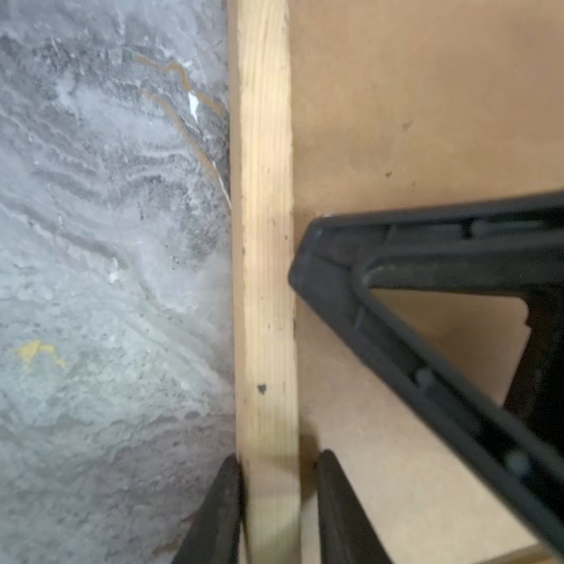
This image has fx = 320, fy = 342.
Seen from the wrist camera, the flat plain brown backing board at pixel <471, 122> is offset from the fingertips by 7.0 centimetres right.
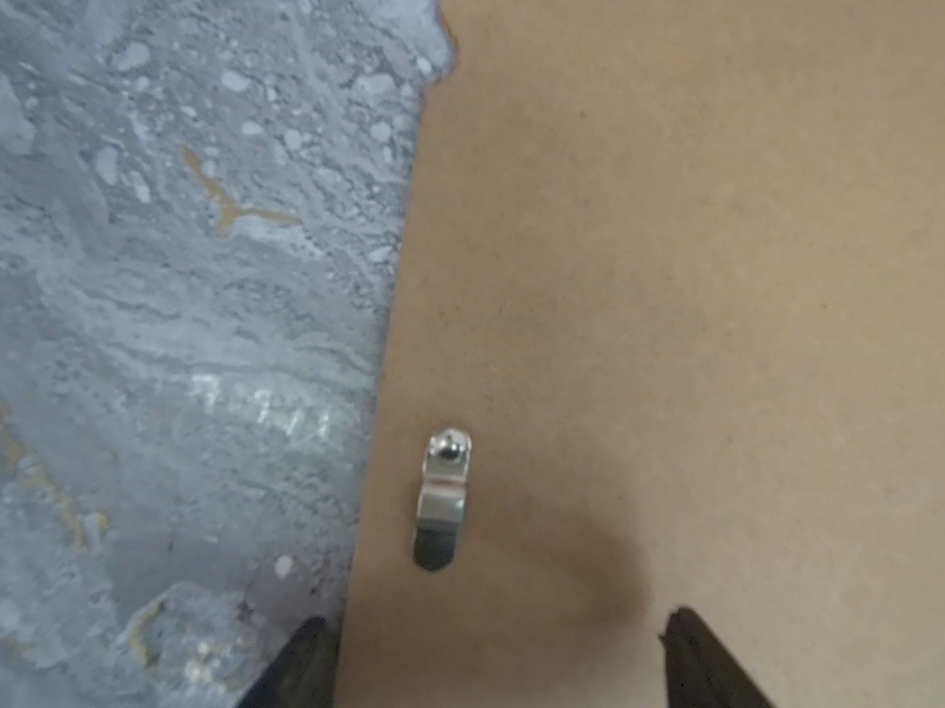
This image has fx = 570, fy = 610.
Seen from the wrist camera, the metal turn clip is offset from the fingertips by 0.9 centimetres left.
